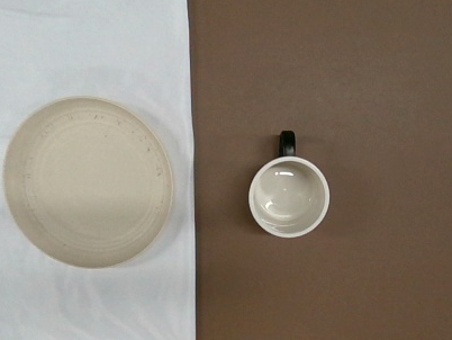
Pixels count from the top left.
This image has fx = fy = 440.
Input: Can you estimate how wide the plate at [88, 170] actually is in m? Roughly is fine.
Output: 0.22
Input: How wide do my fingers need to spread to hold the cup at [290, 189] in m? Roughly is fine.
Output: 0.10
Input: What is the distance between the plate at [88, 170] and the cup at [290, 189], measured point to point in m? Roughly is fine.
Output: 0.27
